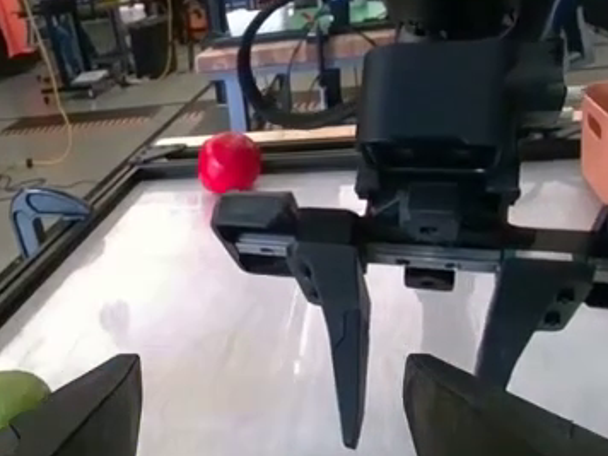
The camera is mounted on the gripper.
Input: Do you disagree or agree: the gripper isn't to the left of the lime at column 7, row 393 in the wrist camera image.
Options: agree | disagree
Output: agree
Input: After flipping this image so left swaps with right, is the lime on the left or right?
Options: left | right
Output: right
